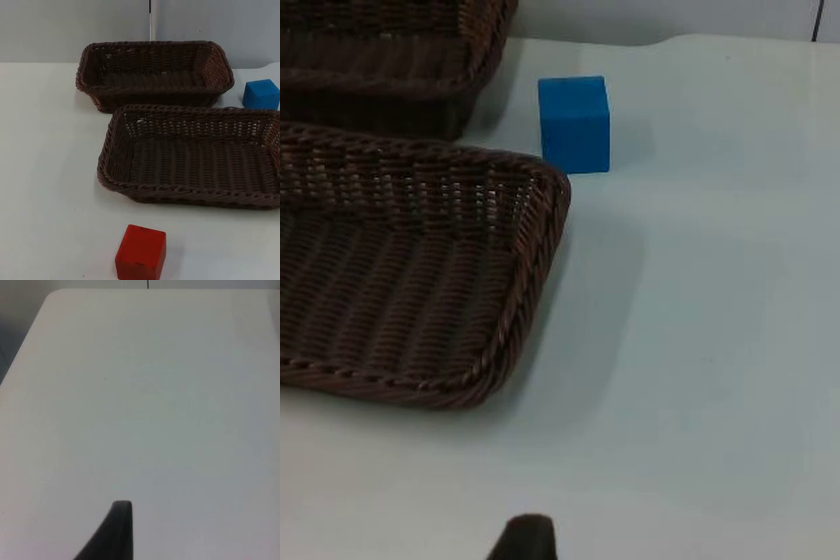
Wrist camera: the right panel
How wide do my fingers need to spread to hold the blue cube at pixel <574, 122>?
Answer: approx. 4.9 centimetres
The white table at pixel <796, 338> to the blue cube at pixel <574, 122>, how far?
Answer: approx. 21.5 centimetres
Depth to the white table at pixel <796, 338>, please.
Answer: approx. 50.2 centimetres
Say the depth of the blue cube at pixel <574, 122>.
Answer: approx. 57.1 centimetres
